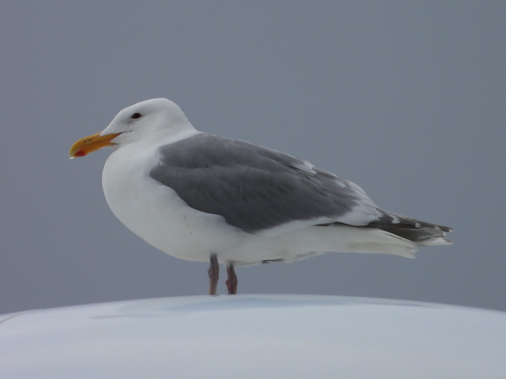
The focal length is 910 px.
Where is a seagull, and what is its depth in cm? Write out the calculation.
Location: (236, 198)
Edge pixels: (69, 153), (445, 244)
Size in the image = √((445 - 69)² + (244 - 153)²) = 387 px
True size ≈ 58.0 cm
Depth = focal length × true size / size in the image = 910 × 58.0 / 387 = 136.4 cm
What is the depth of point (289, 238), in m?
1.364
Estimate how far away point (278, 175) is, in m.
1.392
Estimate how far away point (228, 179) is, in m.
1.363
